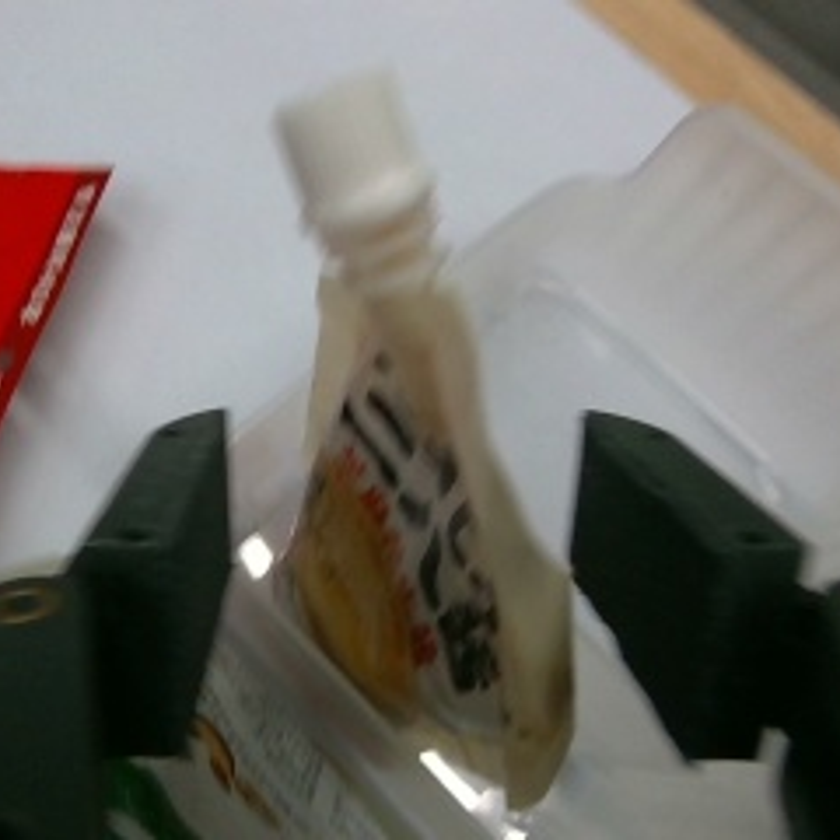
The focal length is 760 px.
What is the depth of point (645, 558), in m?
0.082
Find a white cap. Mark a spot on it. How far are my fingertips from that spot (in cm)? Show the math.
Where the fingertips would meet: at (397, 464), depth ≈ 11.2 cm
White cap: at (358, 169), depth ≈ 9.6 cm
Forward = object depth - fingertip depth = 9.6 - 11.2 = -1.6 cm
Right of the fingertips ≈ -0.6 cm
Down from the fingertips ≈ -3.8 cm
Distance = sqrt(forward^2 + right^2 + down^2) = sqrt((-1.6)^2 + (-0.6)^2 + (-3.8)^2) = 4.2 cm
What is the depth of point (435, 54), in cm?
34.0
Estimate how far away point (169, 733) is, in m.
0.074
